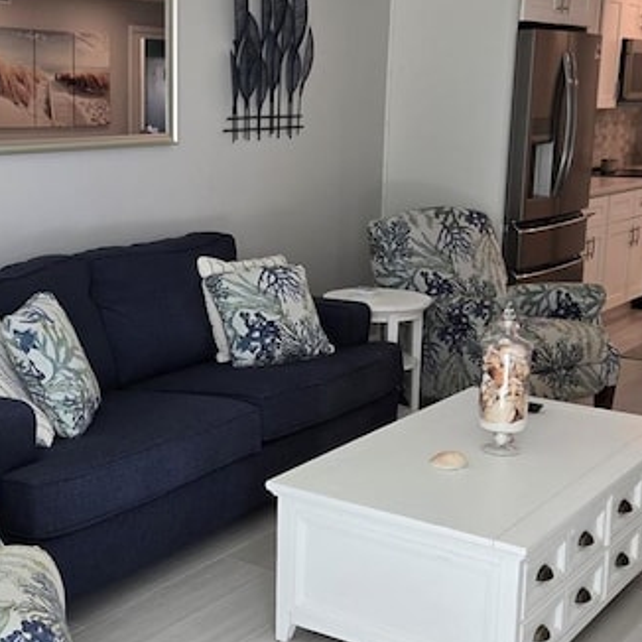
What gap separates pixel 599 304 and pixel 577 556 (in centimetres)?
244

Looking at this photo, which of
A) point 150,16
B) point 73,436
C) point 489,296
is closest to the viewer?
point 73,436

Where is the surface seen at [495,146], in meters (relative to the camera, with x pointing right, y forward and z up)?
(0.88, 5.74, 0.89)

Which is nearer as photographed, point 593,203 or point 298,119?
point 298,119

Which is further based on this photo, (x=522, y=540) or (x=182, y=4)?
(x=182, y=4)

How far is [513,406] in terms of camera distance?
10.2 ft

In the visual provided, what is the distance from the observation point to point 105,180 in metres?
4.26

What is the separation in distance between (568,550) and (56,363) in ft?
4.97

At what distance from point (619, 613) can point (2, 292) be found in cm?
209

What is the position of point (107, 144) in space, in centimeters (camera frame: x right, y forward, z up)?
(-83, 420, 69)

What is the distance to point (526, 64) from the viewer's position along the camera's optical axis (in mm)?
5631

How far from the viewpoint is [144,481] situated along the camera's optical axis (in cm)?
304

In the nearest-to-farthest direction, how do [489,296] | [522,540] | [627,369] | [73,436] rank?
[522,540], [73,436], [489,296], [627,369]

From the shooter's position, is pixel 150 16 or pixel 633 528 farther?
pixel 150 16

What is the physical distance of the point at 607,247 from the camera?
716 centimetres

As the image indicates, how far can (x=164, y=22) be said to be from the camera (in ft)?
14.5

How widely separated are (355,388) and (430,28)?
2.54m

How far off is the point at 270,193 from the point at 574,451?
2.40 metres

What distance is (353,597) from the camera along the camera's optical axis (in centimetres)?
282

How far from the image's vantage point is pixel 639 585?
3.40 metres

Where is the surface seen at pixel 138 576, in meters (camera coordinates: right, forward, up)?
(-0.56, 3.32, -0.79)

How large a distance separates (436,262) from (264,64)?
1216mm

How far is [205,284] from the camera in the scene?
13.4 ft
